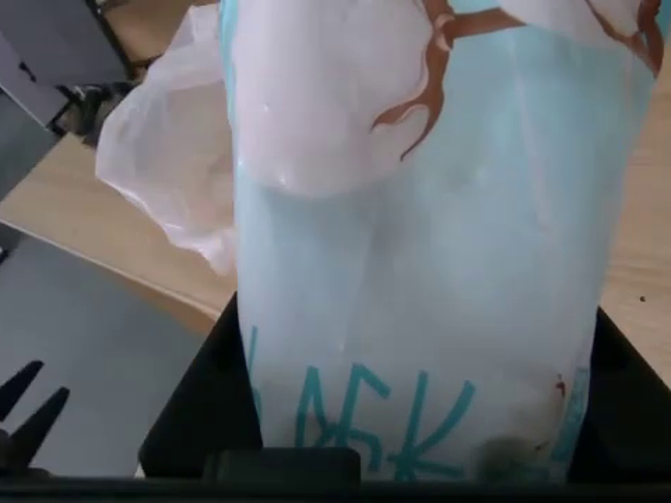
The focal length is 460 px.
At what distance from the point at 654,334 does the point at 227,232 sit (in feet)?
1.212

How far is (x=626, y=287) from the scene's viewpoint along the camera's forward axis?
281 mm

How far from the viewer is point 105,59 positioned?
0.761 m

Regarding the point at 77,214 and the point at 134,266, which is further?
the point at 77,214

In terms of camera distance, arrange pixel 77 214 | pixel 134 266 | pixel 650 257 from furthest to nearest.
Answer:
pixel 77 214 → pixel 134 266 → pixel 650 257

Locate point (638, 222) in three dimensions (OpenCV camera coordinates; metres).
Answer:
(0.211, -0.020, 0.302)

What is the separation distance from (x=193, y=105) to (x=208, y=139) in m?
0.124

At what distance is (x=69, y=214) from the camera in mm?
806

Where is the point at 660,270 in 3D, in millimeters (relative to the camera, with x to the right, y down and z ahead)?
(209, 12, 277)

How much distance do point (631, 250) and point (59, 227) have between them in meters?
0.829

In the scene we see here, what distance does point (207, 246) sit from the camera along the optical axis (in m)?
0.453

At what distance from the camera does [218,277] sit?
0.506m

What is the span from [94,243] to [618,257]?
680mm

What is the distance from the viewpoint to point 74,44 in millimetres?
791

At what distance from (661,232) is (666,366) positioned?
95 mm

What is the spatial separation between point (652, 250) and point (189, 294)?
1.430 feet

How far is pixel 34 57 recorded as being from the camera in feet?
3.115

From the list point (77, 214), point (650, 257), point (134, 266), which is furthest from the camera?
point (77, 214)

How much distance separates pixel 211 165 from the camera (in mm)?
479

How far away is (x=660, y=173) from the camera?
12.36 inches

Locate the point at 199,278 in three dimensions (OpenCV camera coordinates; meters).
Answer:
(-0.150, 0.031, 0.520)
